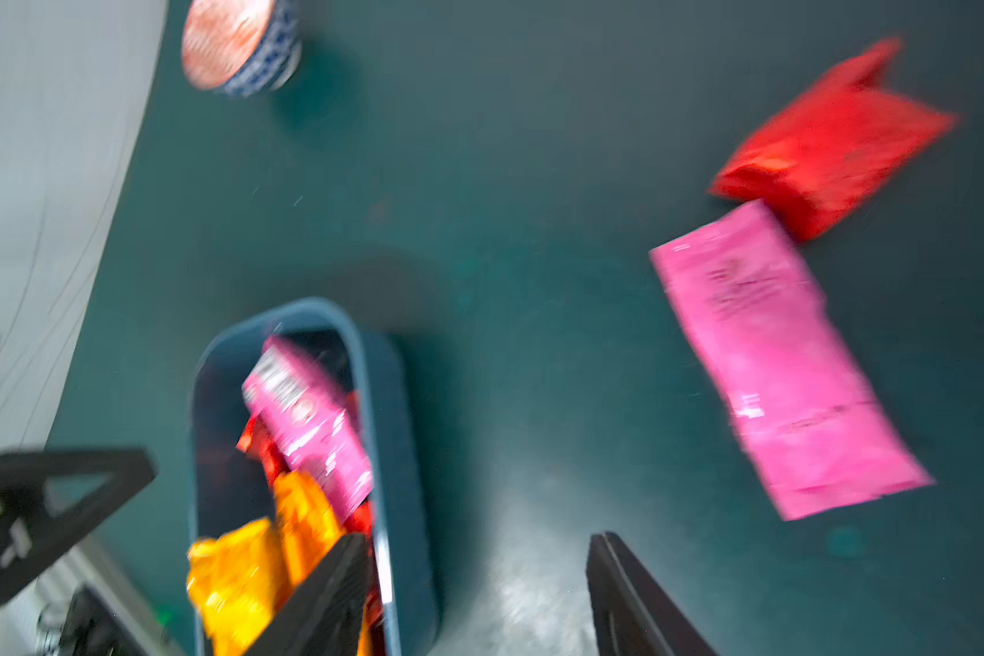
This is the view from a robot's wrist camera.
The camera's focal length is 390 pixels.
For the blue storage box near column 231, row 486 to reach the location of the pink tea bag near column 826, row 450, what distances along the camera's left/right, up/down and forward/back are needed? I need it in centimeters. Right 33.9 centimetres, up 5.8 centimetres, back 12.9 centimetres.
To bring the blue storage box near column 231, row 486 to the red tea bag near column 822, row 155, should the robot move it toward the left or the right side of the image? Right.
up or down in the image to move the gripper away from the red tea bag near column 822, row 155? Down.
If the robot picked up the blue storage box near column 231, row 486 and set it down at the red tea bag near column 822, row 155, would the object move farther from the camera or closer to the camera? Closer.
